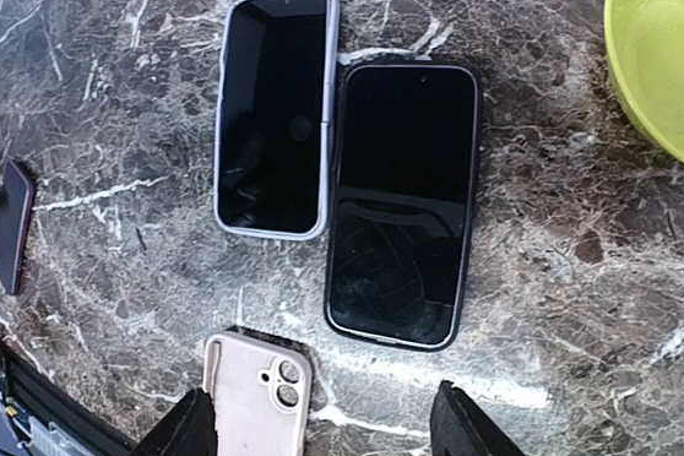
With the glossy black phone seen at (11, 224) as the goal, is the required motion of the phone case seen at (259, 429) to the left or to the right in the image?
[a] right
[b] left
[b] left
On screen, is the phone case seen at (259, 429) positioned down or up compared with the glossy black phone?
[a] up
[b] down
[b] down
